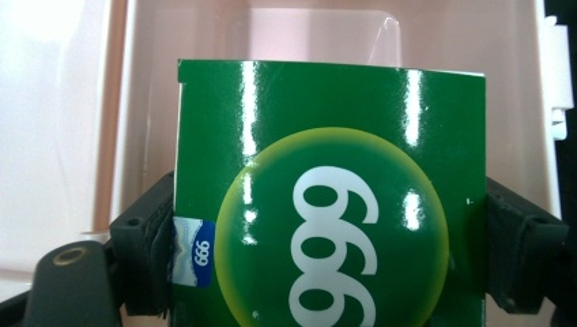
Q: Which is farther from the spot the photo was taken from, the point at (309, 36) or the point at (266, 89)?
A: The point at (309, 36).
